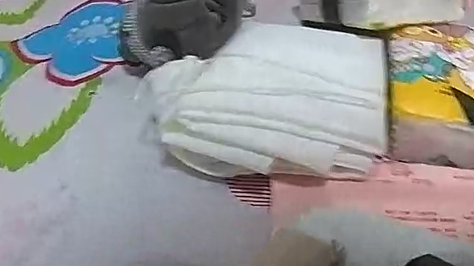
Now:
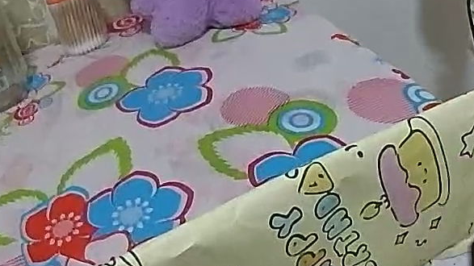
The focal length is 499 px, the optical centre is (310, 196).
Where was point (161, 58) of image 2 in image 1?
out of view
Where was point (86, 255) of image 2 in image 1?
out of view
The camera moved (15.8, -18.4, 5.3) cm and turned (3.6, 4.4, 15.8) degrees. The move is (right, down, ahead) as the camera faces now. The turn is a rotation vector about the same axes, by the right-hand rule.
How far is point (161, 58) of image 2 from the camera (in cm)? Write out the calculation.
Match in image 1: out of view, so can't triangulate
Depth by eye ≈ 45.0 cm
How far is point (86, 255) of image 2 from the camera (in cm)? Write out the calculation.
Match in image 1: out of view, so can't triangulate
Depth by eye ≈ 27.4 cm
